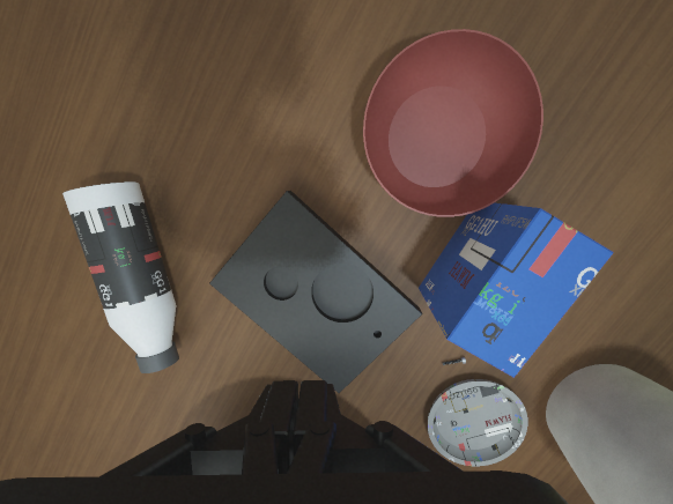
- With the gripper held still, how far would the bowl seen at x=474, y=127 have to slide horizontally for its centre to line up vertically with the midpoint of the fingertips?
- 0.126 m
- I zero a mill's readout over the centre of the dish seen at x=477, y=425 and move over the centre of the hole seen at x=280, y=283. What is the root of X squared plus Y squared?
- 0.201 m
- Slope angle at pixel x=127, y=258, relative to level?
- 40 deg
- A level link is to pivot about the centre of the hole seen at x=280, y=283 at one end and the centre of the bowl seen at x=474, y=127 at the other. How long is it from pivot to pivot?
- 0.158 m
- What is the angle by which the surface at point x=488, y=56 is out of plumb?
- 12 deg
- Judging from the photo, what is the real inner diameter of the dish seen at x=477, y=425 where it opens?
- 0.073 m
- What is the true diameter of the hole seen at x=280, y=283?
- 0.028 m
